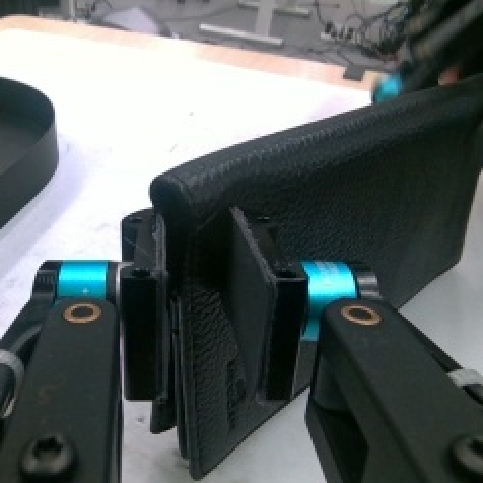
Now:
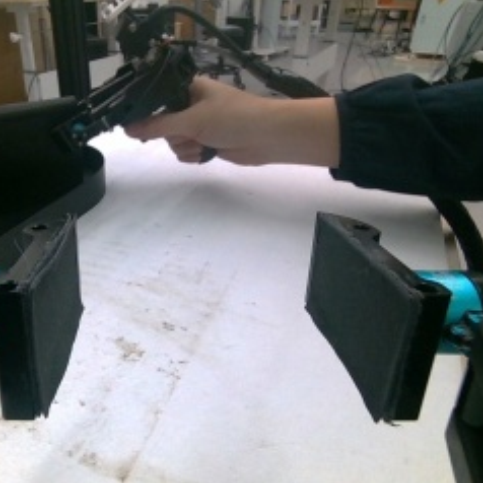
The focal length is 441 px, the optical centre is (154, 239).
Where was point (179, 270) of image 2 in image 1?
hidden
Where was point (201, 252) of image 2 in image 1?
hidden
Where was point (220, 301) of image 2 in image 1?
hidden
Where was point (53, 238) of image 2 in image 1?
on the gripper
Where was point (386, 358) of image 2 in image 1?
on the gripper
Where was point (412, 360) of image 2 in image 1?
on the gripper
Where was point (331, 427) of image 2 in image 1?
out of view
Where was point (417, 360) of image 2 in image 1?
on the gripper
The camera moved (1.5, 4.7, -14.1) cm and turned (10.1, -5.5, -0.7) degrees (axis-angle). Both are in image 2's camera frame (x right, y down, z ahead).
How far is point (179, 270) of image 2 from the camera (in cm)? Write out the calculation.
In image 1: hidden, so can't triangulate
Depth ≈ 32.4 cm
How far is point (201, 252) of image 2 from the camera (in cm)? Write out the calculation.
In image 1: hidden, so can't triangulate
Depth ≈ 34.6 cm
